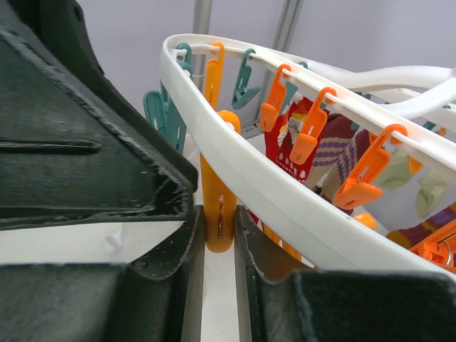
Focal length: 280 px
So how far away from us is the orange clip at column 357, row 192 in this picture, in metres? Number only.
Answer:
0.192
Is the orange clip at column 357, row 192 left or right of the gripper, and by how much, in metres? Number only. Count right as positive.
Answer:
+0.093
